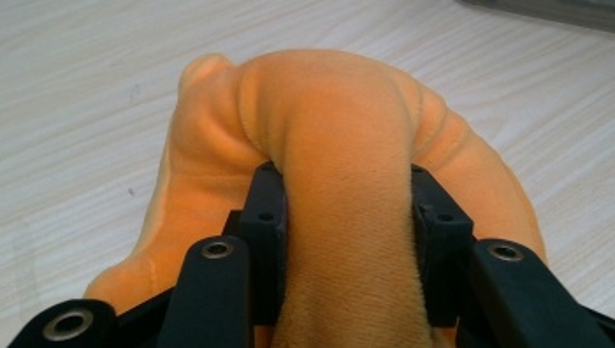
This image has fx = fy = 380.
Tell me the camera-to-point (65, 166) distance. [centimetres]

23.0

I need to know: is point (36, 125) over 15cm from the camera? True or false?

True

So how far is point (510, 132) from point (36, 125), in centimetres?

29.9

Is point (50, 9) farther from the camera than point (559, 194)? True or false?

True

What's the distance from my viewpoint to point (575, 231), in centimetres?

18.5

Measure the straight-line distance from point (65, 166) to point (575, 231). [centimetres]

28.3

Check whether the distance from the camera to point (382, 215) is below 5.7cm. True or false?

False

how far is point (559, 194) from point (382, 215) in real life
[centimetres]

16.1

